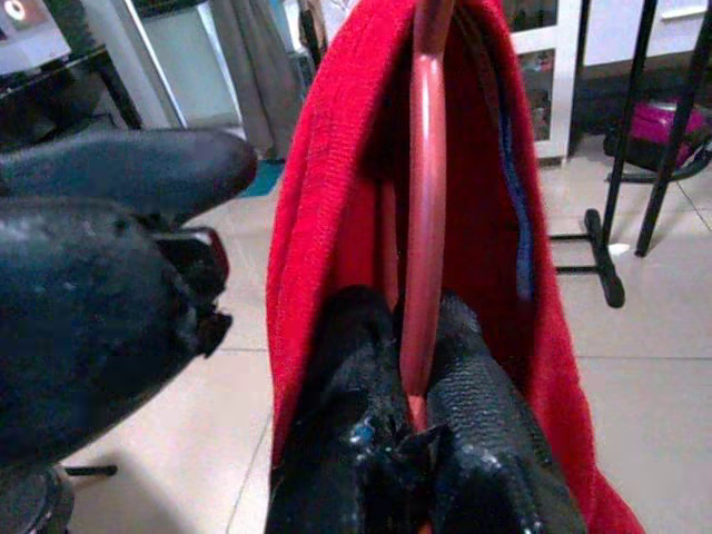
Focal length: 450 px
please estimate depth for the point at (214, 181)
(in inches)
4.2 in
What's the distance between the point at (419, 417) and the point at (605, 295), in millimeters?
1118 mm
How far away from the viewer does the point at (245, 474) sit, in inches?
36.4 in
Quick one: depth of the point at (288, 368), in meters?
0.065 m
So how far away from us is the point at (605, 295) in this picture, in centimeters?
102.7 cm
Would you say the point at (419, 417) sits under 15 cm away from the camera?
yes
